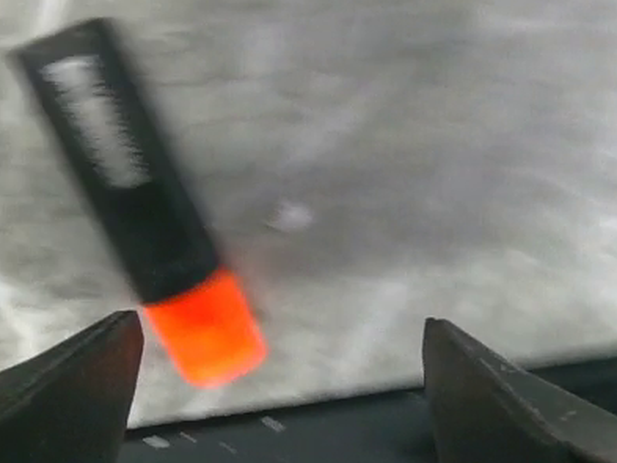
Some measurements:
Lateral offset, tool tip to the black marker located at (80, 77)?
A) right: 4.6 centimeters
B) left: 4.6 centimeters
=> B)
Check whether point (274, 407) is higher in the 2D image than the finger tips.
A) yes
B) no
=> B)
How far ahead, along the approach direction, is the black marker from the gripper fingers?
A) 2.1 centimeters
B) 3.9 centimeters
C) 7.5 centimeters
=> B)
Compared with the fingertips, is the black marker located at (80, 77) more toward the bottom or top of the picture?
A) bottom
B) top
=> B)
